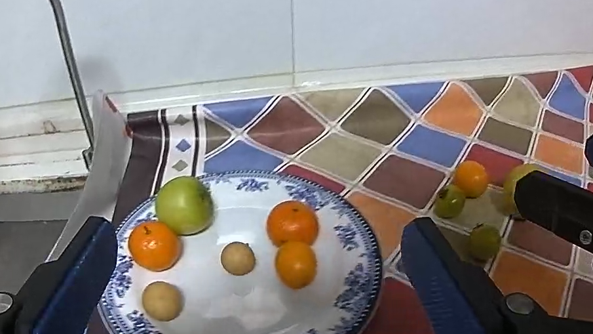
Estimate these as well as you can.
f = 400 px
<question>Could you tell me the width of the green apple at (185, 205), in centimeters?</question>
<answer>Roughly 5.0 centimeters</answer>
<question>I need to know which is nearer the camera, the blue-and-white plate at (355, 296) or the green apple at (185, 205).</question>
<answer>The blue-and-white plate</answer>
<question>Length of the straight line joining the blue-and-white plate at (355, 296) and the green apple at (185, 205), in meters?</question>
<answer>Roughly 0.148 meters</answer>
